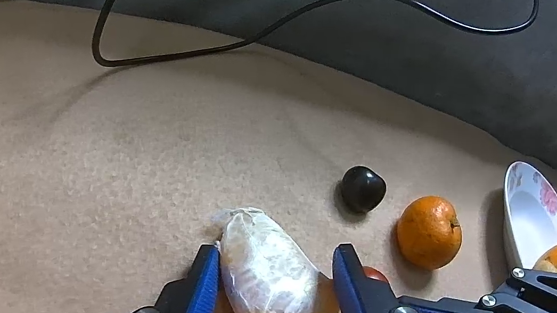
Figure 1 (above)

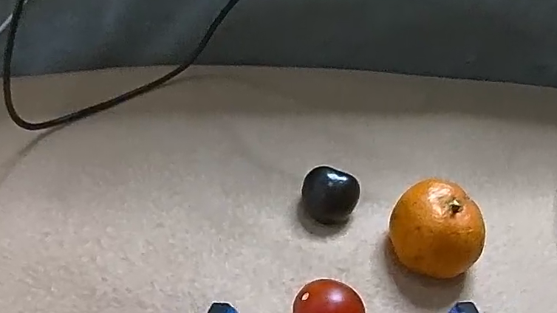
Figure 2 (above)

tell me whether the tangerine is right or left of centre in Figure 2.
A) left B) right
B
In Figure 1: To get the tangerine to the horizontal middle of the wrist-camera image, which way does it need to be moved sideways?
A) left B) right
A
